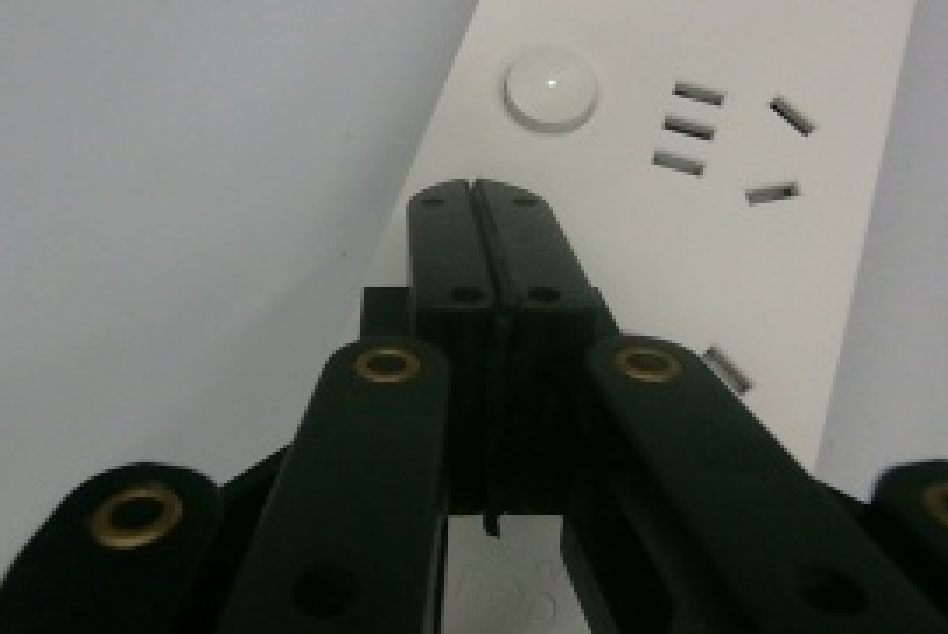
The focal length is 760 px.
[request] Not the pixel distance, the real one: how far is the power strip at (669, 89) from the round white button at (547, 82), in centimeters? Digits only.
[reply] 2.0
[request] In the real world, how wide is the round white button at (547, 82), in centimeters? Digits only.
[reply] 1.5
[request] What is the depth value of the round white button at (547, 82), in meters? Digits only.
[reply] 0.125
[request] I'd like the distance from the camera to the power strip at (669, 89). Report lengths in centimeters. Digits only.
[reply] 12.4
